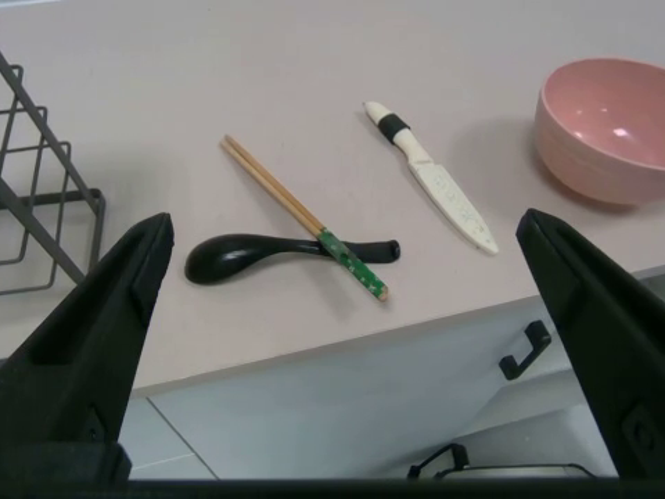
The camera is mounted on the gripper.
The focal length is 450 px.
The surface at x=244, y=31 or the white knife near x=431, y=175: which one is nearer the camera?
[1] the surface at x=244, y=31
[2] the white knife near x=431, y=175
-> 2
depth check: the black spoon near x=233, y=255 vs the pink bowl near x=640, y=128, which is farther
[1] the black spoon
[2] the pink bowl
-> 2
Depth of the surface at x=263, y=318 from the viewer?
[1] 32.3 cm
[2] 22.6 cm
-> 1
